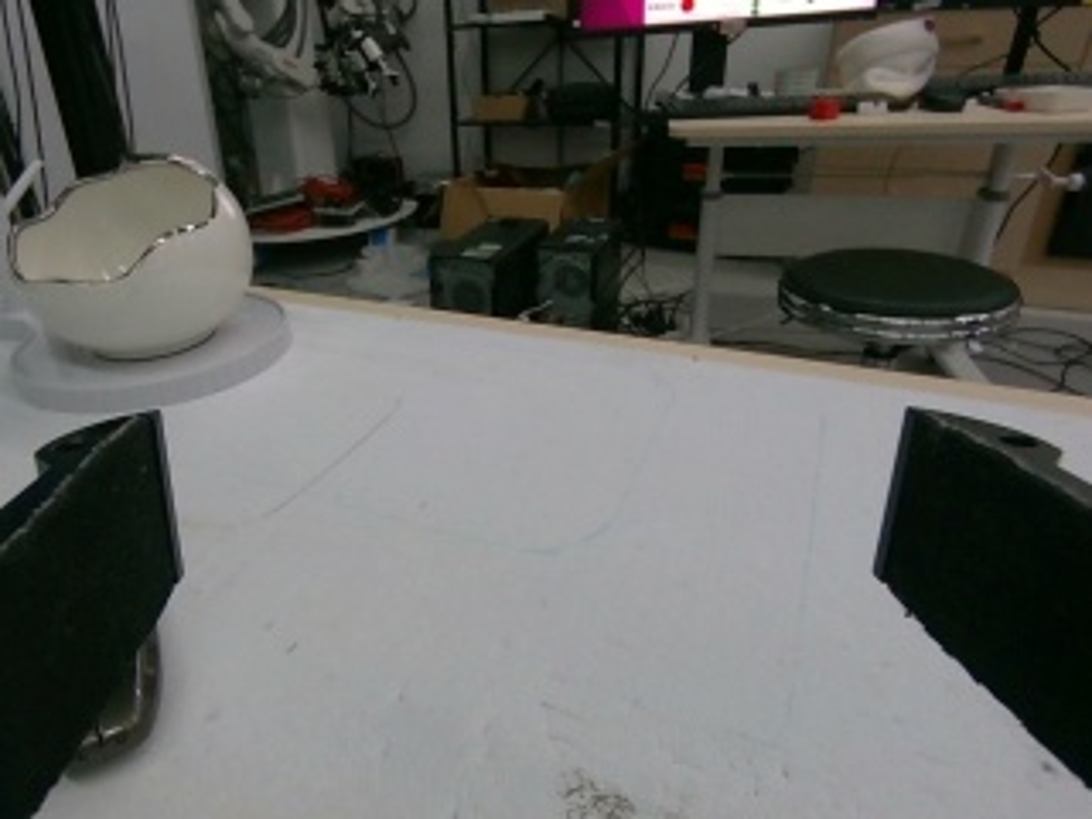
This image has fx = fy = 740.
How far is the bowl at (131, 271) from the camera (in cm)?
40.2
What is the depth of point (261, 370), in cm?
44.5
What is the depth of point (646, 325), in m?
2.13
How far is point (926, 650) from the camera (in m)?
0.22
